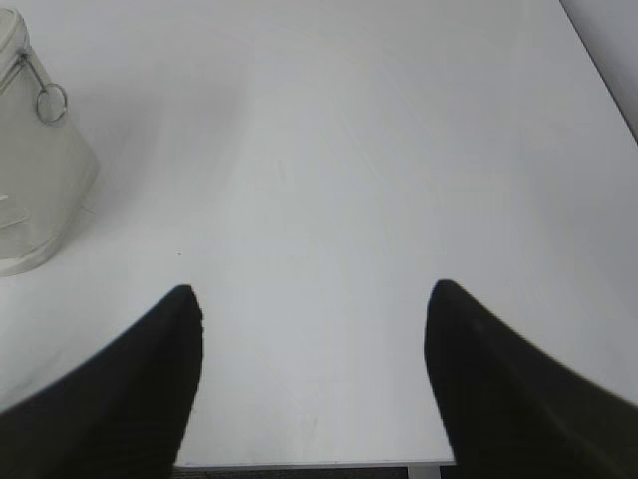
Prompt: What's the depth to the bag located at (35, 191) in inches?
Response: 13.8

Prompt: What lateral offset separates the bag located at (35, 191) from the gripper's fingertips in inches?
Response: left by 7.7

